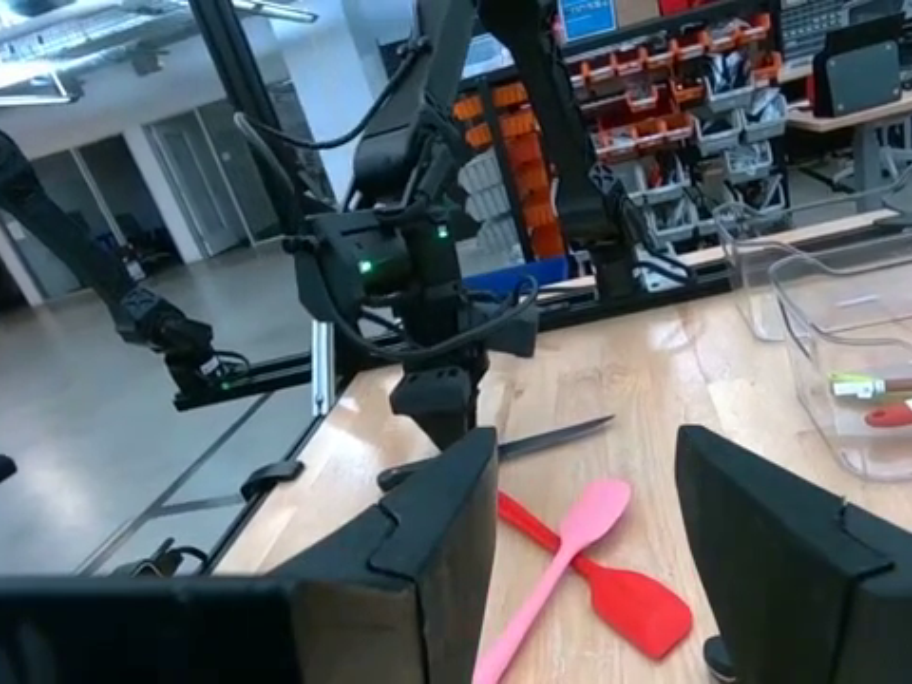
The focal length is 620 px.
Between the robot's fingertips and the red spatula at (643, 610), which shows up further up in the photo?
The robot's fingertips are further up in the photo.
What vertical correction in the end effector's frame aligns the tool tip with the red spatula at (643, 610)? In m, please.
In the gripper frame, the vertical correction needed to align with the red spatula at (643, 610) is 0.205 m down.
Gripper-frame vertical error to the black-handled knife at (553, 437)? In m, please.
For the arm to point straight at the black-handled knife at (553, 437), its up/down shift in the gripper's frame is 0.206 m down.
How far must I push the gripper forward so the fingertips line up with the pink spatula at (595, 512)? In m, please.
Around 0.254 m to go.
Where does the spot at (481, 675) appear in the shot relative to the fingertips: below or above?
In the shot, the spot at (481, 675) is below the fingertips.
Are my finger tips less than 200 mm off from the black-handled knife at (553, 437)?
no
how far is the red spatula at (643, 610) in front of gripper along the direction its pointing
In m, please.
Around 0.174 m to go.
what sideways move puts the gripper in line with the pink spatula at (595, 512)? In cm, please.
Roughly 3.7 cm to the right for the pink spatula at (595, 512).
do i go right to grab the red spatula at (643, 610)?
yes
